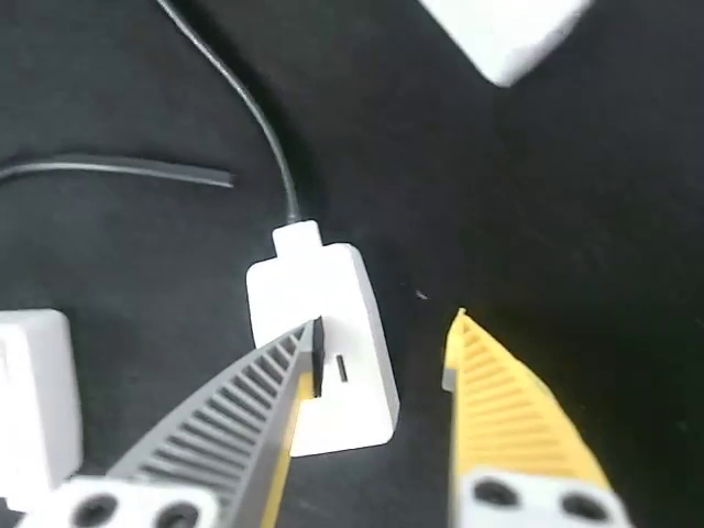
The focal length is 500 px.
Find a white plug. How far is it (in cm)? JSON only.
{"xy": [314, 279], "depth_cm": 12.1}
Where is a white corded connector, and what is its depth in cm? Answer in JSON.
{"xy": [40, 407], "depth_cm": 12.9}
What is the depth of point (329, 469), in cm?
13.9
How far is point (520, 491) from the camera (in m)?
0.073
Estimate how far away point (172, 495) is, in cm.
7.3
